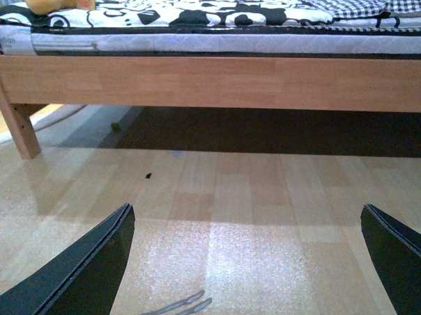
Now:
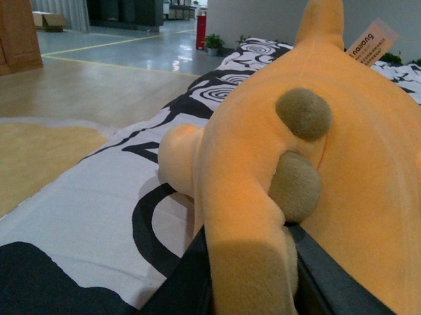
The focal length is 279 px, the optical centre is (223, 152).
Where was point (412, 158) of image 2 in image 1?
out of view
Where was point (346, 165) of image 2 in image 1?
out of view
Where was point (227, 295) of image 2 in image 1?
moved
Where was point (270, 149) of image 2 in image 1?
out of view
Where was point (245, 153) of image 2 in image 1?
out of view
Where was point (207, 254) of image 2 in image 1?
on the gripper
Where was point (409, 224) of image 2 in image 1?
out of view
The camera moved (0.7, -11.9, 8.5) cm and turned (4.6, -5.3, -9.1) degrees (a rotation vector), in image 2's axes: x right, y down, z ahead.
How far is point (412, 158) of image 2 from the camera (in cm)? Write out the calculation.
Match in image 1: out of view, so can't triangulate
Depth by eye ~ 12.0 cm
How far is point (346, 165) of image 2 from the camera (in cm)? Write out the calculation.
Match in image 1: out of view, so can't triangulate
Depth by eye ~ 9.4 cm
